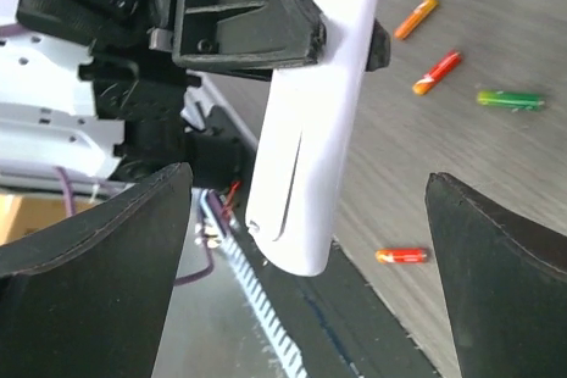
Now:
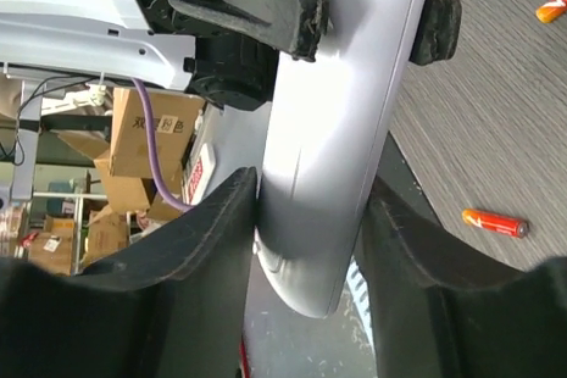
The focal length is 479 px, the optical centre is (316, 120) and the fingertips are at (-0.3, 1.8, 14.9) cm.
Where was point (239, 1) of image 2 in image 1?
[242, 48]
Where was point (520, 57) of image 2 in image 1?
[405, 123]
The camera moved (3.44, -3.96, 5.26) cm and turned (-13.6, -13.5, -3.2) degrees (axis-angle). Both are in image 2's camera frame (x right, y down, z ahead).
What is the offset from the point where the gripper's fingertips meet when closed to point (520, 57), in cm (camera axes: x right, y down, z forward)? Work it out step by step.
Same point in image 1: (405, 123)
Lens distortion: small
With the camera's turn undone = (405, 123) rotated by (13.6, 13.5, 3.2) degrees = (537, 11)
Disparity in y = 11 - 57 = -46 px
Pixels from centre = 11 - 120 = -109 px
Depth = (focal length · move down - pixels from centre · move ahead) / disparity = (479 · (-3.96) - (-109) · 5.26) / (-46) = (-1896.84 - (-573.34)) / (-46) = -1323.5 / (-46) = 28.8 cm
Right of the camera = (x - centre x) · depth / focal length = (520 - 316) · 28.8 / 479 = 12.3 cm
Down from the camera = (y - centre y) · depth / focal length = (57 - 120) · 28.8 / 479 = -3.8 cm
Offset = (right, down, depth) - fingertips = (12.3, -3.8, 28.8) - (-0.3, 1.8, 14.9) = (12.6, -5.6, 13.9) cm
Would closing now pinch that exact spot? no
